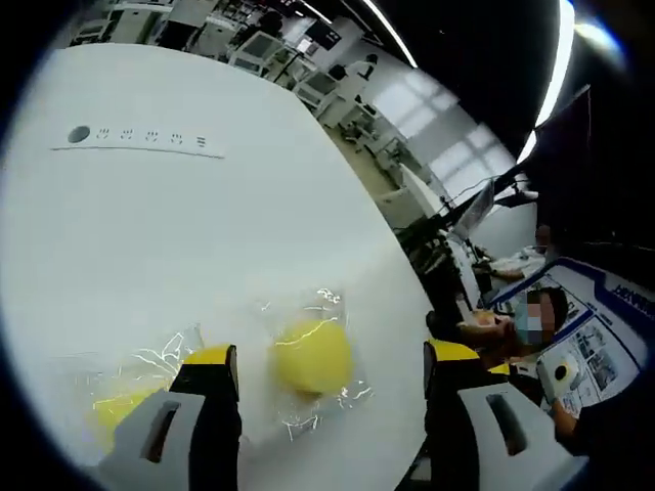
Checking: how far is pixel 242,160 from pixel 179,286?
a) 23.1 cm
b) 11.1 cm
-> a
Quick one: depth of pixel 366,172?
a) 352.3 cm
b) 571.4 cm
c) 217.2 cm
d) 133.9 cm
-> a
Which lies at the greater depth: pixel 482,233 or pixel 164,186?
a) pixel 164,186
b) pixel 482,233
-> b
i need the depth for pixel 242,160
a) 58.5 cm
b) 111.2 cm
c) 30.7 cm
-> c
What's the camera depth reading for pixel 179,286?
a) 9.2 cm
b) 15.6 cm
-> b
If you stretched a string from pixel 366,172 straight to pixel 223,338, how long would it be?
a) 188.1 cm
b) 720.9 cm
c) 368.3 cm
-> c
